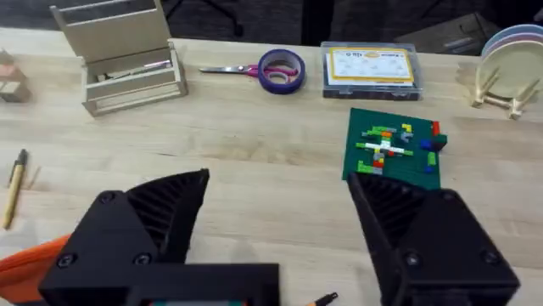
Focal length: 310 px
[request] Along the viewing direction, how far away is the point at (91, 145), in centimeters?
[reply] 56.8
[request] Camera distance of the point at (129, 85), in centimeters?
[reply] 60.7
[request] what depth is the point at (438, 292) at
Use centimeters.
[reply] 10.1
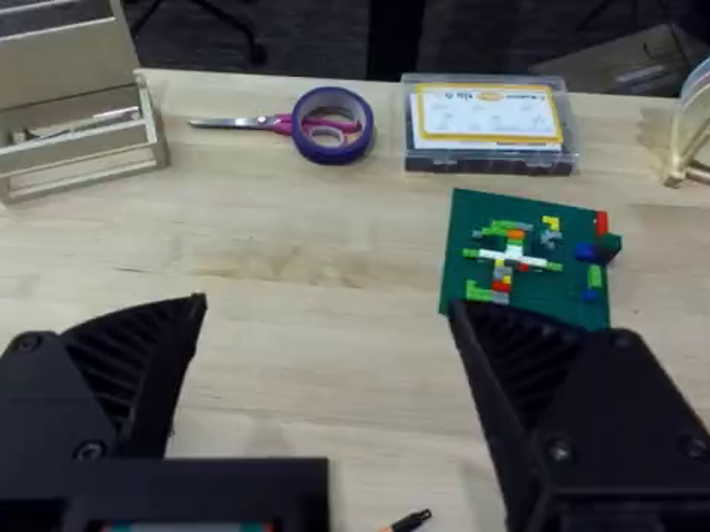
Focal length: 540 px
[request] Along the viewing direction, how far away is the point at (619, 469), in centimeters?
[reply] 10.7
[request] Camera distance of the point at (107, 263), in centimeters?
[reply] 54.6
[request] what depth is the point at (315, 152) at
Use centimeters.
[reply] 61.5
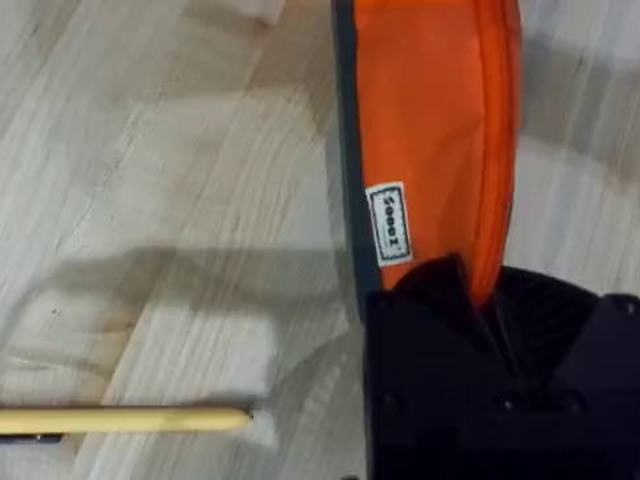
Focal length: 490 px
[request] Along the viewing direction, how far away is the point at (54, 20), in centimeters?
[reply] 25.7
[request] Camera distance of the point at (194, 283), in centimeters?
[reply] 24.9
[request] what depth is the point at (594, 47) at
Use centimeters.
[reply] 31.2
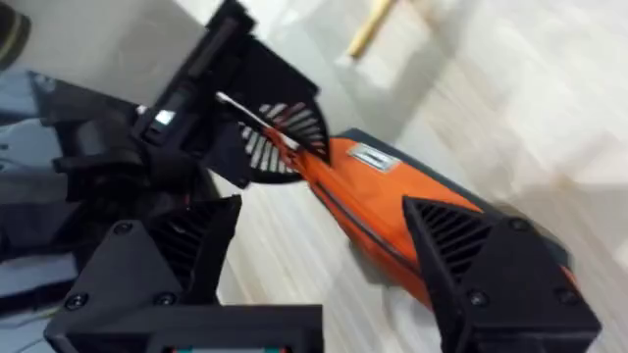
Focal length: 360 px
[request] Along the viewing direction, how far away is the point at (203, 126), in centimeters?
[reply] 22.5
[request] Camera distance of the point at (278, 101), in centimeters?
[reply] 23.6
[request] what depth is the point at (339, 327) at
Use centimeters.
[reply] 35.0
